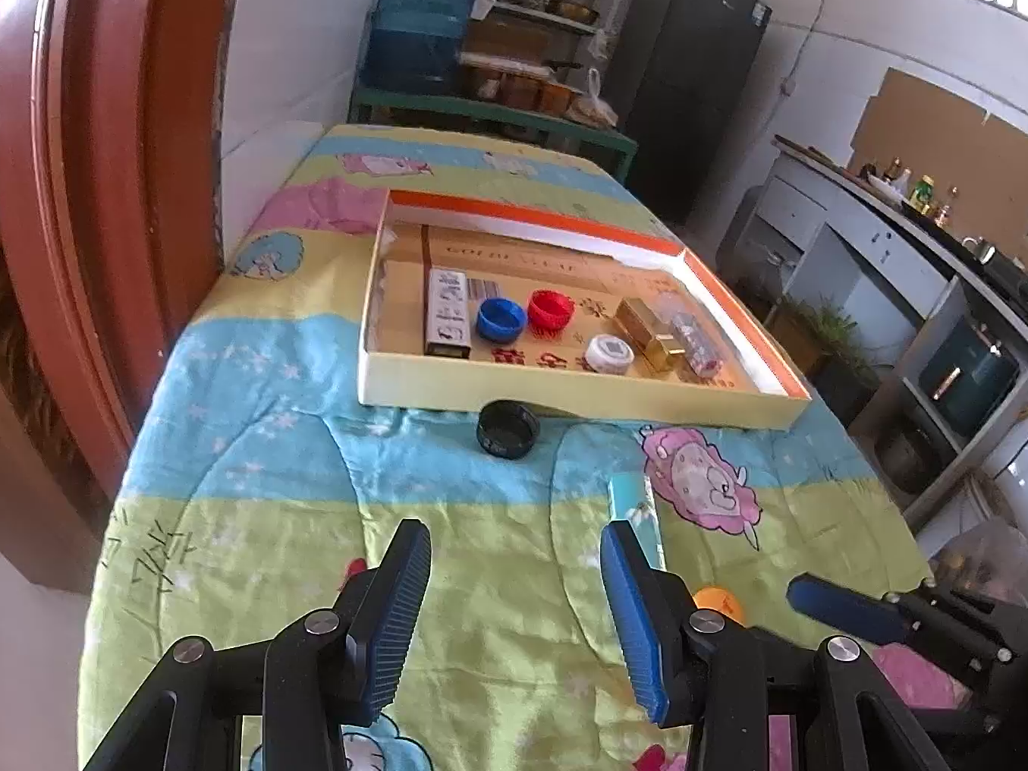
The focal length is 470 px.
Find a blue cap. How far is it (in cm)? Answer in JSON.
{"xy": [499, 319], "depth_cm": 29.2}
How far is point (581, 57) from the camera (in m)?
1.857
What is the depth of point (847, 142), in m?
1.437
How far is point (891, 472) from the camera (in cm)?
103.4
